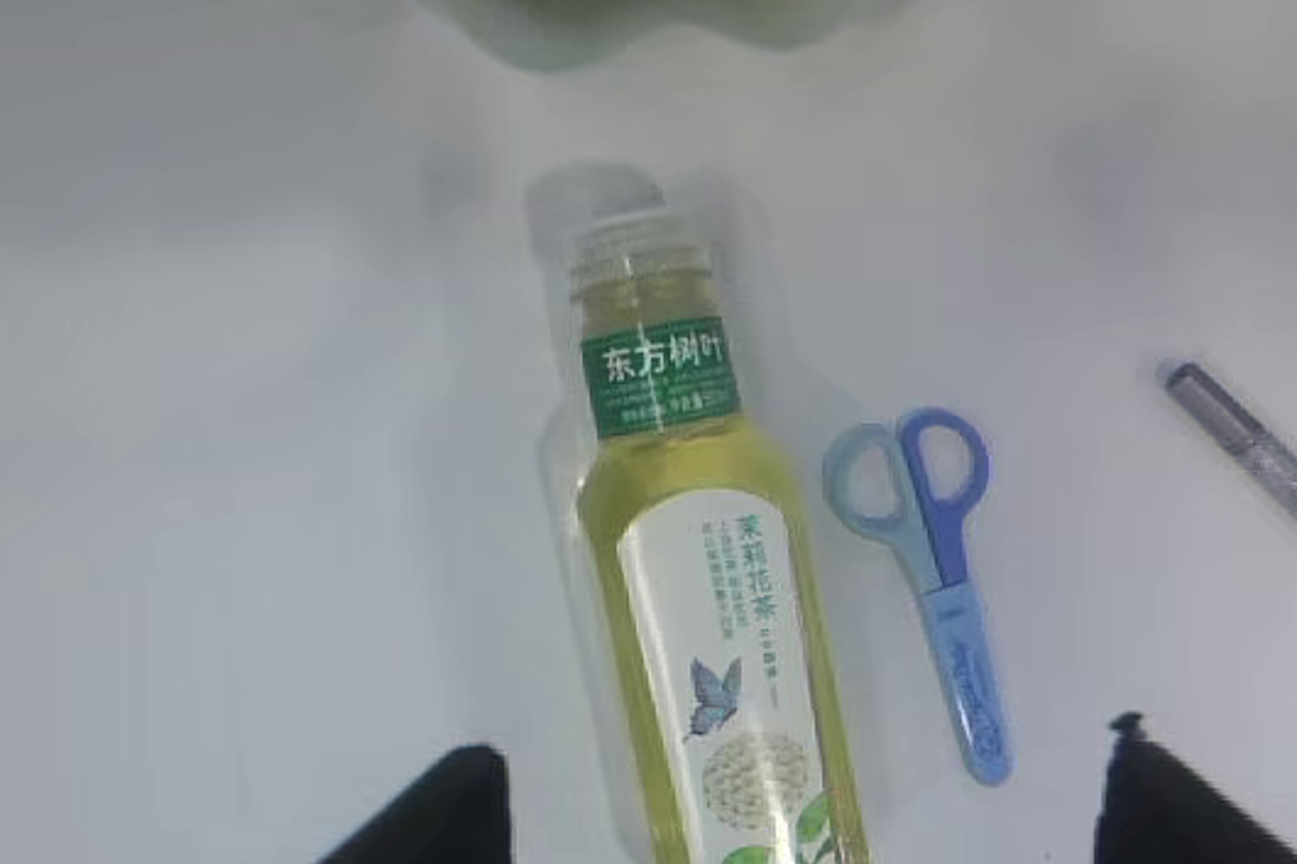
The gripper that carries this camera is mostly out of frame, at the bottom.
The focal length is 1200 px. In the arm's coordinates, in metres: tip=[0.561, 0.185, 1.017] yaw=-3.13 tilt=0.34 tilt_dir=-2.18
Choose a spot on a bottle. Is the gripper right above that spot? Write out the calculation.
Bottle: at (688, 502)
Going straight down, the gripper lands at: (644, 567)
Offset right in the picture ≈ 0.012 m
Offset up in the picture ≈ 0.017 m
Picture right, in the arm's axes = (cos(yaw), sin(yaw)) = (cos(-3.13), sin(-3.13)) = (-1.000, -0.012)
Picture up, in the arm's axes = (-sin(yaw), cos(yaw)) = (0.012, -1.000)
Move = offset right * picture right + offset up * picture up = 0.012 * (-1.000, -0.012) + 0.017 * (0.012, -1.000) = (-0.012, -0.017) m
Goal = tip + move = (0.561, 0.185) + (-0.012, -0.017) = (0.549, 0.168) m
Distance to move = sqrt((-0.012)^2 + (-0.017)^2) = 0.021 m
Lined up (within 0.02 m)? 0.021 >= 0.02, so no
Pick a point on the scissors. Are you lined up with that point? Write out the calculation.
Scissors: at (921, 529)
Going straight down, the gripper lands at: (644, 567)
Offset right in the picture ≈ 0.092 m
Offset up in the picture ≈ 0.003 m
Picture right, in the arm's axes = (cos(yaw), sin(yaw)) = (cos(-3.13), sin(-3.13)) = (-1.000, -0.012)
Picture up, in the arm's axes = (-sin(yaw), cos(yaw)) = (0.012, -1.000)
Move = offset right * picture right + offset up * picture up = 0.092 * (-1.000, -0.012) + 0.003 * (0.012, -1.000) = (-0.092, -0.004) m
Goal = tip + move = (0.561, 0.185) + (-0.092, -0.004) = (0.469, 0.181) m
Distance to move = sqrt((-0.092)^2 + (-0.004)^2) = 0.092 m
Lined up (within 0.02 m)? 0.092 >= 0.02, so no
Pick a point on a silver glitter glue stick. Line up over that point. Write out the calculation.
Silver glitter glue stick: at (1210, 405)
Going straight down, the gripper lands at: (644, 567)
Offset right in the picture ≈ 0.189 m
Offset up in the picture ≈ 0.043 m
Picture right, in the arm's axes = (cos(yaw), sin(yaw)) = (cos(-3.13), sin(-3.13)) = (-1.000, -0.012)
Picture up, in the arm's axes = (-sin(yaw), cos(yaw)) = (0.012, -1.000)
Move = offset right * picture right + offset up * picture up = 0.189 * (-1.000, -0.012) + 0.043 * (0.012, -1.000) = (-0.188, -0.045) m
Goal = tip + move = (0.561, 0.185) + (-0.188, -0.045) = (0.373, 0.140) m
Distance to move = sqrt((-0.188)^2 + (-0.045)^2) = 0.193 m
Lined up before moving (within 0.02 m)? 0.193 >= 0.02, so no
